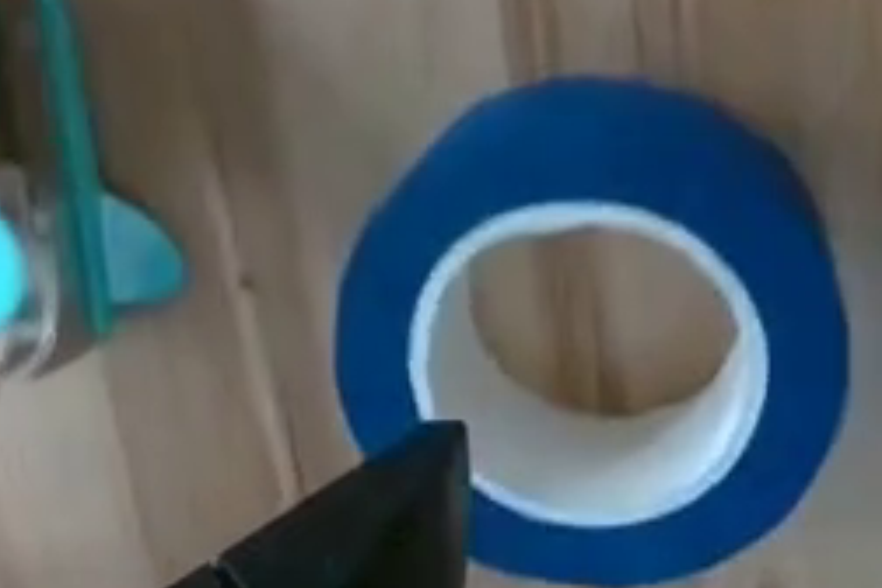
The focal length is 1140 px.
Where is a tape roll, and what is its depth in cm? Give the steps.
Location: (621, 502)
Edge pixels: (424, 158), (789, 511)
Size in the image = sqrt((789 - 424)^2 + (511 - 158)^2) = 508 px
Physical size ≈ 6.1 cm
Distance from the camera = focal length * physical size / size in the image = 1140 * 6.1 / 508 = 13.7 cm
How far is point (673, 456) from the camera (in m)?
0.15
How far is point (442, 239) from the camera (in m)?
0.13
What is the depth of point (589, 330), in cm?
16.1
